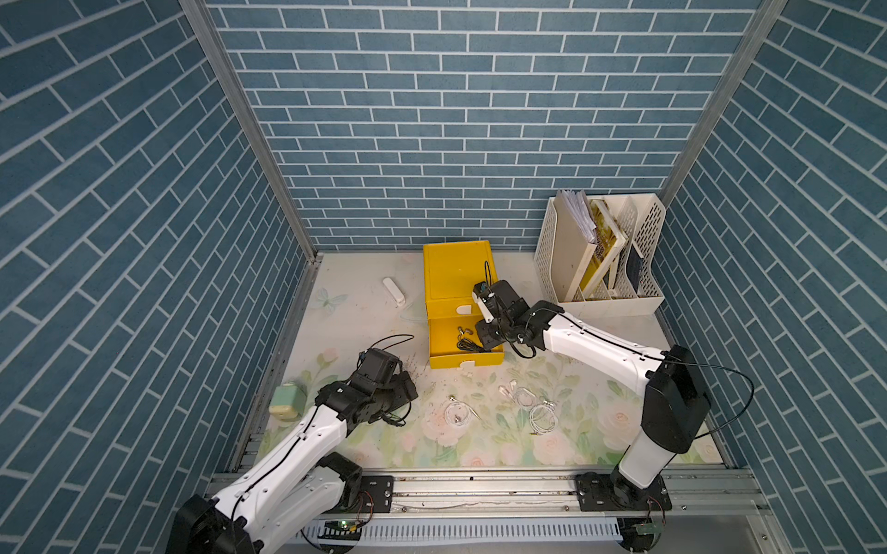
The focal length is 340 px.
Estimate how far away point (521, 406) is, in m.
0.874
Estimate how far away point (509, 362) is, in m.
0.964
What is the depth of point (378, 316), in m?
1.058
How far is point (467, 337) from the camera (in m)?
0.915
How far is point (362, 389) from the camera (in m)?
0.629
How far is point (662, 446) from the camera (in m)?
0.500
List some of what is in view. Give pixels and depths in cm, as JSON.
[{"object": "white earphones left coil", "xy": [457, 412], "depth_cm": 86.9}, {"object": "small white rectangular device", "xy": [396, 292], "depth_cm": 108.4}, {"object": "yellow covered book", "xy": [610, 242], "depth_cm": 91.7}, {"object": "white earphones right coil", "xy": [543, 418], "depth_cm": 85.6}]
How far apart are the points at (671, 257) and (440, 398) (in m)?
0.829
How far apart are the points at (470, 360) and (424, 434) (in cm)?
21.5
